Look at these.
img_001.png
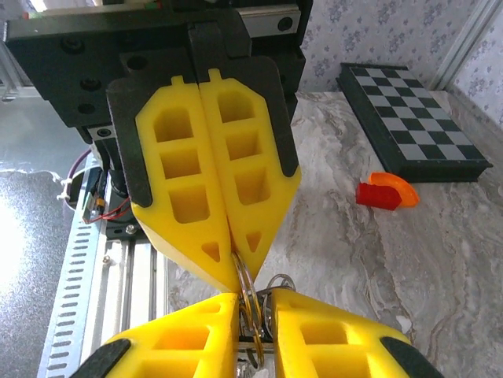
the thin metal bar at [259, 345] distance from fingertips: 1.1 centimetres
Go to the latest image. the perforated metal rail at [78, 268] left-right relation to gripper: left
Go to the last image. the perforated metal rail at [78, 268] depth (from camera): 39.3 centimetres
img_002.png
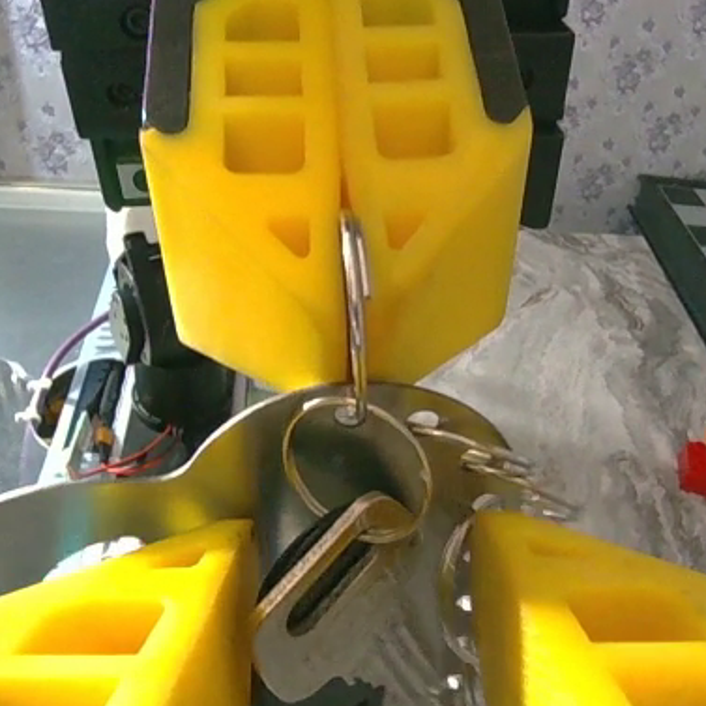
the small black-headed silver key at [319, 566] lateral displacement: left by 0.5 centimetres
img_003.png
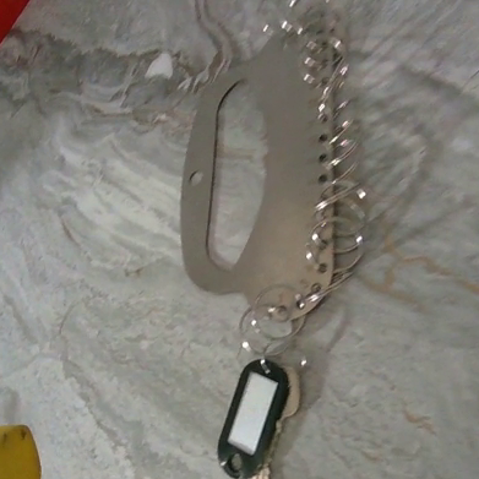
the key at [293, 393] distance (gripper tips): 9.8 centimetres
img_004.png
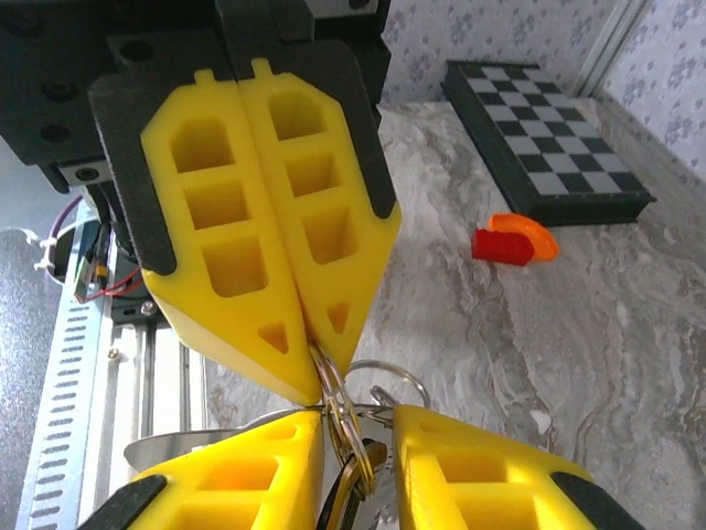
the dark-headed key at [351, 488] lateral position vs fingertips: left by 0.2 centimetres
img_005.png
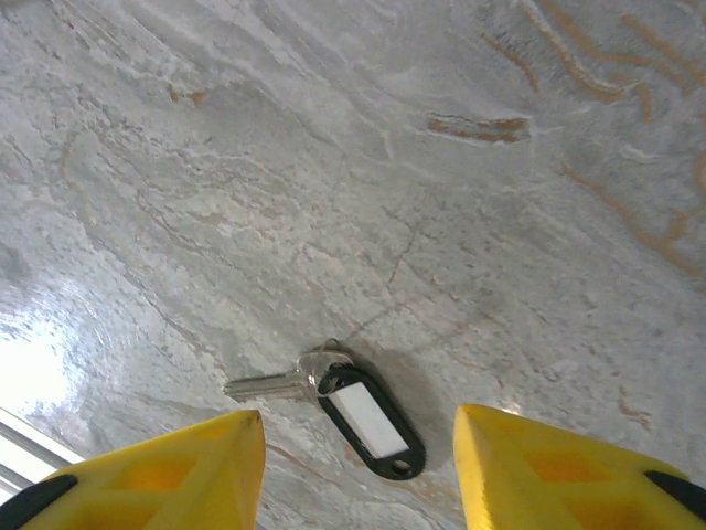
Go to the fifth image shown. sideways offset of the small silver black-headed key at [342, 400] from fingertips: left by 0.5 centimetres
